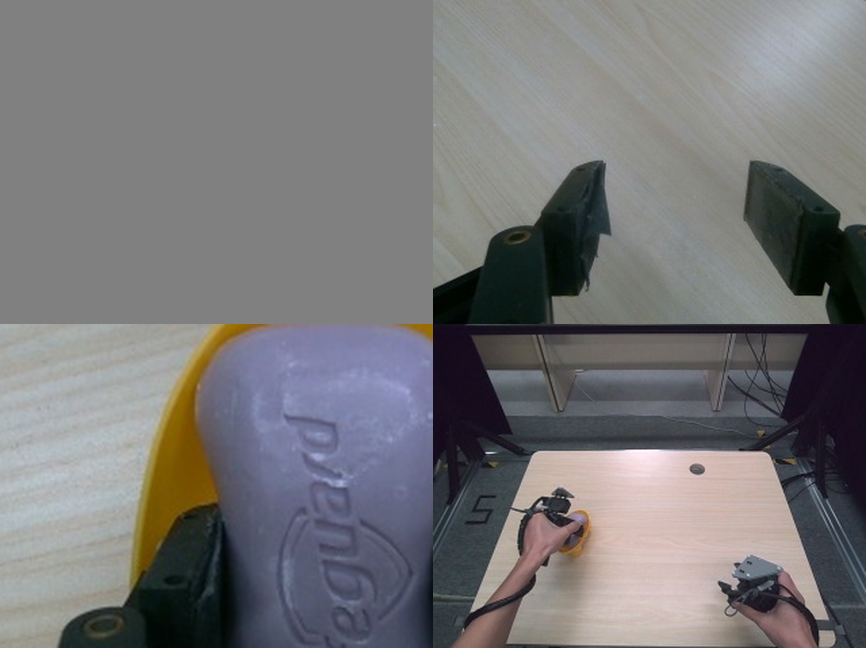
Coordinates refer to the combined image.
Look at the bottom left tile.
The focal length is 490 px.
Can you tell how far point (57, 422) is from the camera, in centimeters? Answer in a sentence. Along the camera's viewing axis, point (57, 422) is 15.1 centimetres out.
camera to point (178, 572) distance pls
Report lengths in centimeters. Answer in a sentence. From the lens, point (178, 572) is about 7.5 centimetres away.
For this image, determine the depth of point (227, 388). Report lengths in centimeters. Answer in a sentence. By my estimate, point (227, 388) is 8.5 centimetres from the camera.
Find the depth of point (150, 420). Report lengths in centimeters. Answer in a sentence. Measured from the camera, point (150, 420) is 14.9 centimetres away.
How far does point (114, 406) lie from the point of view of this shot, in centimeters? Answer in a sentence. From the lens, point (114, 406) is about 15.1 centimetres away.
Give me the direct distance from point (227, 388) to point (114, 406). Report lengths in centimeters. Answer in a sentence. The actual distance between point (227, 388) and point (114, 406) is close to 7.3 centimetres.
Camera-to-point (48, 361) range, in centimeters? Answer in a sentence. Looking through the camera, point (48, 361) is about 15.4 centimetres away.
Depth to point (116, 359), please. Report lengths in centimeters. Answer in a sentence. From the lens, point (116, 359) is about 15.3 centimetres away.
